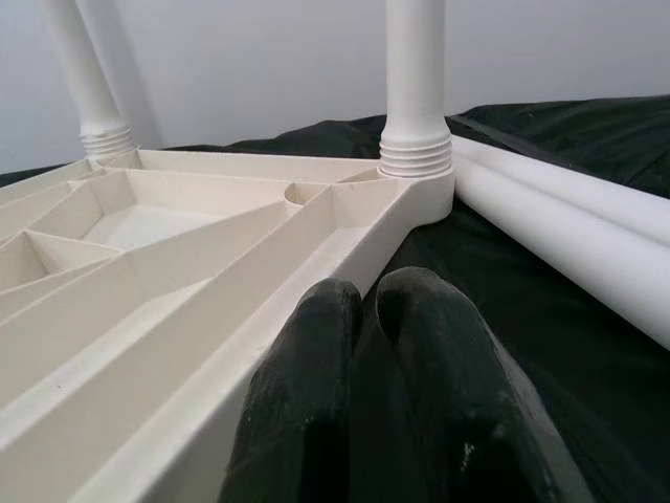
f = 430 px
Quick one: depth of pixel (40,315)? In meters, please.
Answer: 0.187 meters
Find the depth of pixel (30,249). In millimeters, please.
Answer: 255 millimeters
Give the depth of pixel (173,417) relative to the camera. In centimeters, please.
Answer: 13.6 centimeters
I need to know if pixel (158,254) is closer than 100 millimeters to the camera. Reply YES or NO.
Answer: NO
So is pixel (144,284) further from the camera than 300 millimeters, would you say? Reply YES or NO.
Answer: NO
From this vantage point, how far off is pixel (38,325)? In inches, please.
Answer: 7.3 inches
